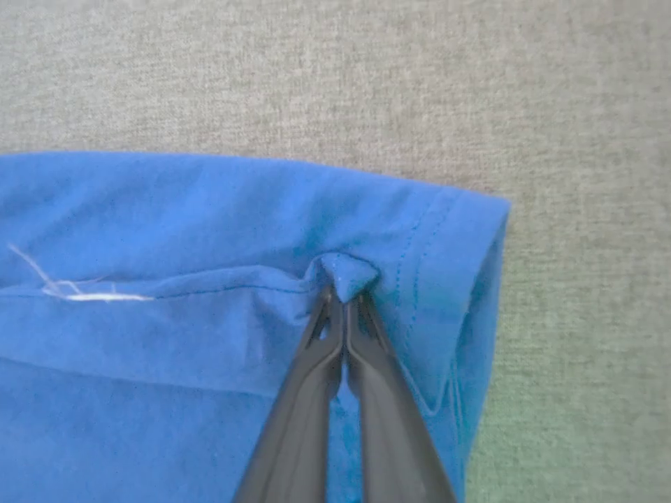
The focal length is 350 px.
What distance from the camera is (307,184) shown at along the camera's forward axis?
0.313 feet

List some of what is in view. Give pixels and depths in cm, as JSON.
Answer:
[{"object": "blue cloth", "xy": [145, 265], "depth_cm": 10.5}]

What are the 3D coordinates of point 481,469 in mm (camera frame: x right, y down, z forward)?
(42, 62, 97)

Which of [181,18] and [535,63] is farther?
[181,18]

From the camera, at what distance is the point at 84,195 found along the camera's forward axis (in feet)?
0.35

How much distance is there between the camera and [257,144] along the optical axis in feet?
0.35

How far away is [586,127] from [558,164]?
0.044 feet

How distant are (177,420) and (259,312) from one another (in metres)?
0.04

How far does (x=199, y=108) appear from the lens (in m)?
0.11

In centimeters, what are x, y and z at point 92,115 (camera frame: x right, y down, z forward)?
(-8.4, -4.7, 11.9)

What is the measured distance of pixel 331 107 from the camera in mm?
105

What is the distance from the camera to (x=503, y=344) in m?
0.10

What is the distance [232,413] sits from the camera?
99mm

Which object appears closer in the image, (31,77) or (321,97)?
(321,97)

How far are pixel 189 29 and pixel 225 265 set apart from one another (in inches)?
3.26

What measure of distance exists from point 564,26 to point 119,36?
146mm

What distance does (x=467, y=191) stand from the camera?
8.8cm
